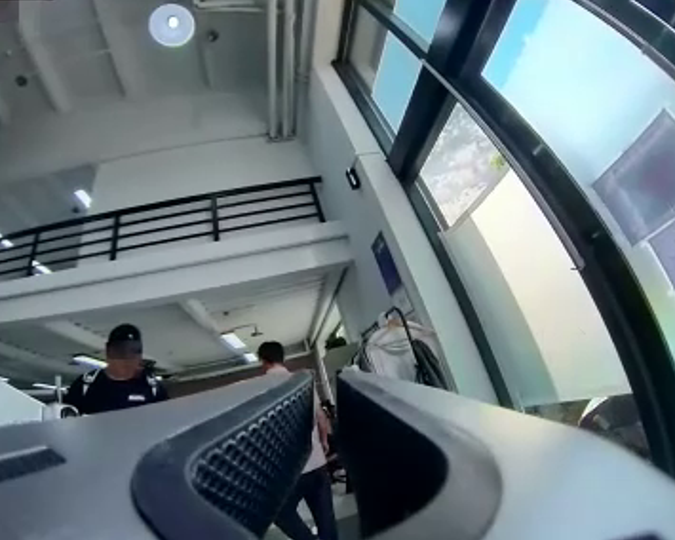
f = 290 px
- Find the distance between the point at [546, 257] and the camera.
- Seen from the camera, the point at [546, 257] lies at a depth of 1.24 meters.
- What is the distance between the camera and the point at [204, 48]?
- In camera coordinates, the point at [204, 48] has a depth of 3.02 meters.
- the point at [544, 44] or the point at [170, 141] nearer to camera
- Of the point at [544, 44] and the point at [170, 141], the lower depth value goes to the point at [544, 44].
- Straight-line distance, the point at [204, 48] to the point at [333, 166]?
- In the real scene, the point at [204, 48] and the point at [333, 166] are separated by 2.65 meters, point to point.
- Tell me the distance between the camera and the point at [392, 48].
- The point at [392, 48] appears at a camera distance of 1.99 meters.
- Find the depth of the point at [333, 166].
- The distance between the lens and the point at [333, 166] is 2.89 meters.
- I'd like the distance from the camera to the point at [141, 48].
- Seen from the camera, the point at [141, 48] lies at a depth of 2.72 meters.
